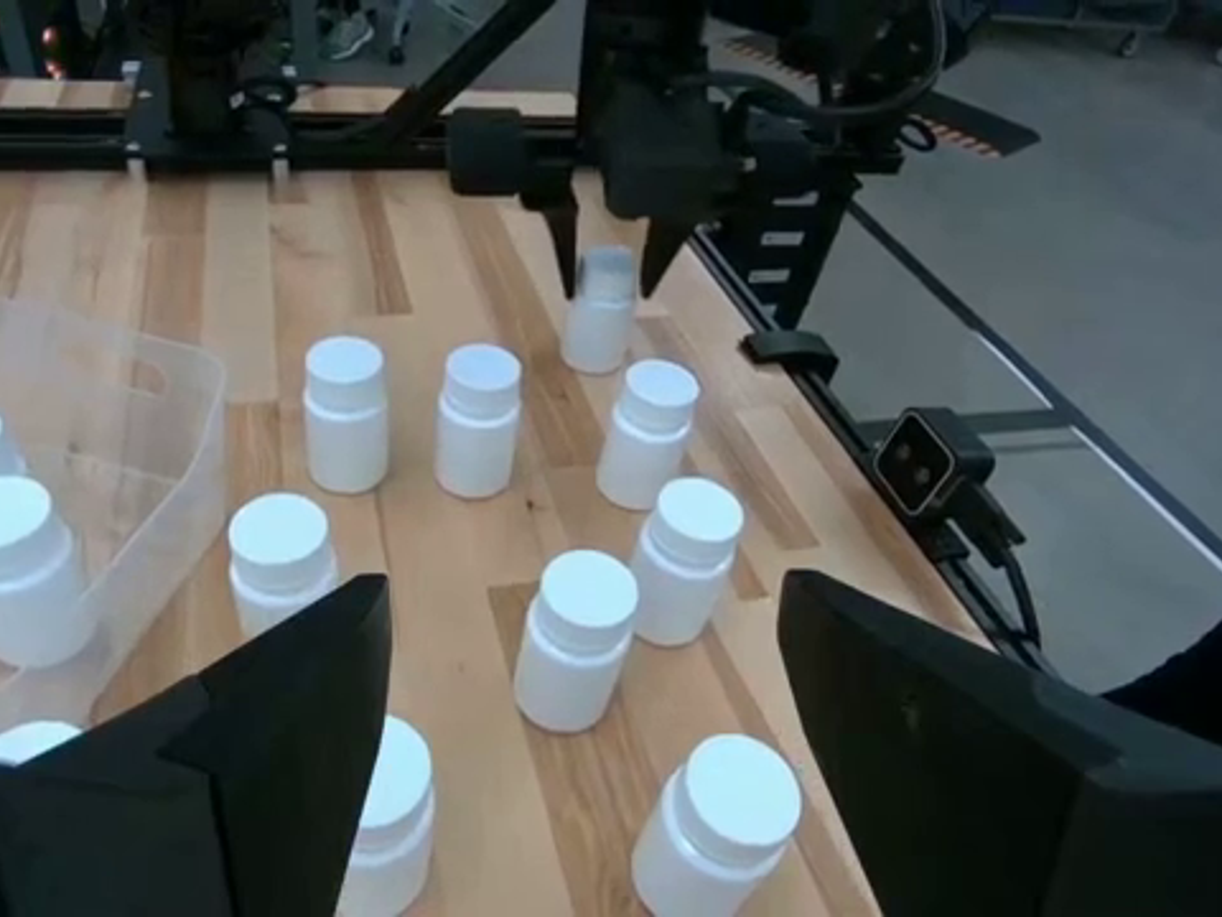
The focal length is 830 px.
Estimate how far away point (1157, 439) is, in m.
2.038
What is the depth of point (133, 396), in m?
0.401
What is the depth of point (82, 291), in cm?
51.9
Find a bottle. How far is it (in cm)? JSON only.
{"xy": [721, 826], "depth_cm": 23.9}
